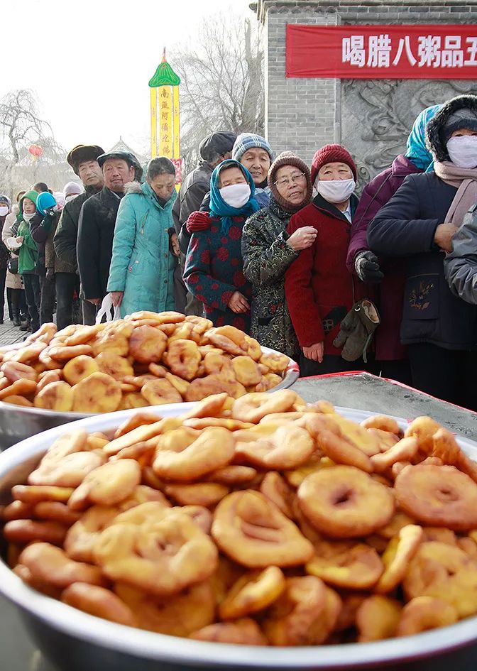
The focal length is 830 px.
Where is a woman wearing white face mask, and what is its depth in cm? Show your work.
Pixel: (325, 263)
Opposite edges: (316, 374), (333, 144)
Apparent span = √((333 − 316)² + (374 − 144)²) = 231 px
Real span ≈ 96.5 cm
Distance = focal length × real span / apparent span = 830 × 96.5 / 231 = 346.7 cm
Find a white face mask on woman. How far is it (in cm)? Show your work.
Pixel: (335, 189)
Opposite edges: (314, 187), (353, 189)
Apparent span = √((353 − 314)² + (189 − 187)²) = 39 px
Real span ≈ 16.5 cm
Distance = focal length × real span / apparent span = 830 × 16.5 / 39 = 351.2 cm
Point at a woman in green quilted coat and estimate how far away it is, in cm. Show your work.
Pixel: (276, 252)
Opposite edges: (266, 346), (286, 151)
Apparent span = √((286 − 266)² + (346 − 151)²) = 196 px
Real span ≈ 84.0 cm
Distance = focal length × real span / apparent span = 830 × 84.0 / 196 = 355.7 cm
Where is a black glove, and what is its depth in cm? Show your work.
Pixel: (357, 330)
Opposite edges: (346, 360), (369, 300)
Apparent span = √((369 − 346)² + (360 − 300)²) = 64 px
Real span ≈ 25.6 cm
Distance = focal length × real span / apparent span = 830 × 25.6 / 64 = 332.0 cm
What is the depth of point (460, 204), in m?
3.166
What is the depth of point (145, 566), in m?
1.616
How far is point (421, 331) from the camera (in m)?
3.160
